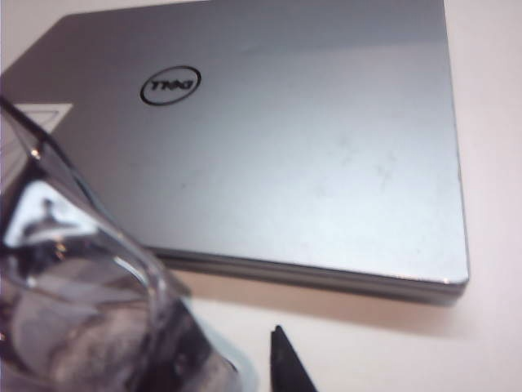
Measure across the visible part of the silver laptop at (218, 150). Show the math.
True size ~ 20.5 cm
Opposite edges: (65, 150), (457, 150)
Size in the image = 457 - 65 = 392 px
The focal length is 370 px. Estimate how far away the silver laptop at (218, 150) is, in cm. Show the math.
Distance = focal length * true size / size in the image = 370 * 20.5 / 392 = 19.3 cm
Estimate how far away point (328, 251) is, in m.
0.143
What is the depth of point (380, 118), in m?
0.181
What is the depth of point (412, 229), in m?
0.141
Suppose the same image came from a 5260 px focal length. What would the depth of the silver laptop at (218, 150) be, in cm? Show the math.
Distance = focal length * true size / size in the image = 5260 * 20.5 / 392 = 275.1 cm
